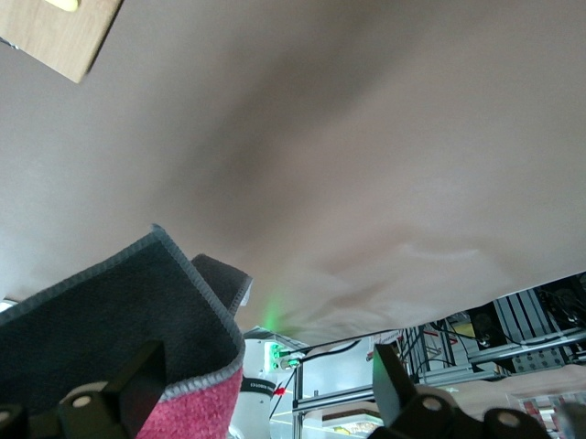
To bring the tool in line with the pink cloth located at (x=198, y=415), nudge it left.
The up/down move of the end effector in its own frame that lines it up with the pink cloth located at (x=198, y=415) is 26 mm down.
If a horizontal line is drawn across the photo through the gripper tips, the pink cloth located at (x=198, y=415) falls below it.
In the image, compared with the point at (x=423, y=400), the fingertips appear higher.
